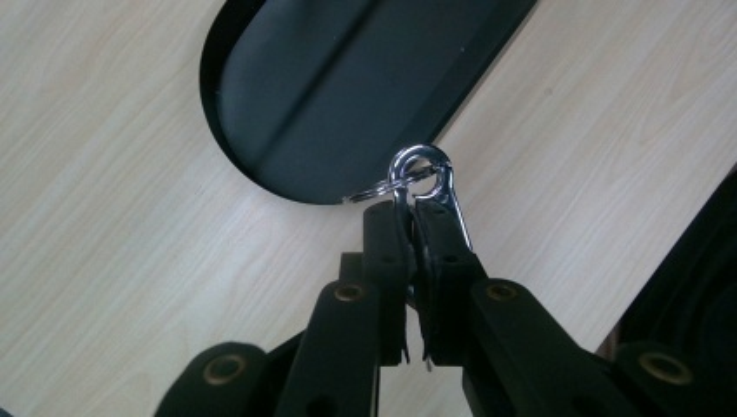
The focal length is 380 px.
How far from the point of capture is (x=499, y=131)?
0.27 meters

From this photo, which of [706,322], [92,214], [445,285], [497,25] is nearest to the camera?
[445,285]

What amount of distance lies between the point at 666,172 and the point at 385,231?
29.5 centimetres

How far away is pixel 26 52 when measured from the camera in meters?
0.24

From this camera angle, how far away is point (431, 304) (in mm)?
81

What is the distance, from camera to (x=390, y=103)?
26.8 centimetres

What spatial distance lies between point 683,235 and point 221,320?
1.170 feet

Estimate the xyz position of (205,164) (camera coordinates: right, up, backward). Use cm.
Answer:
(-11.0, 3.0, -25.6)

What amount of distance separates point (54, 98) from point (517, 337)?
0.31 metres

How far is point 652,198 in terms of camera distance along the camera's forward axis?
28.3 cm

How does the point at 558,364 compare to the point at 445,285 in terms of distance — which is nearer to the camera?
the point at 558,364

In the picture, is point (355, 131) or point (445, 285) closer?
point (445, 285)

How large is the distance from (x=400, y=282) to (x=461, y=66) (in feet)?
0.76

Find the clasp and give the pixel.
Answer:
(419, 171)

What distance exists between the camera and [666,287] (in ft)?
0.99

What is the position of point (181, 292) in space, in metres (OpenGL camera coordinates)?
(-0.127, -0.058, -0.256)

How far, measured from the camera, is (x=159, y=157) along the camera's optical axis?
253 millimetres

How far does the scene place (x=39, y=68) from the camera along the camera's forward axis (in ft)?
0.81
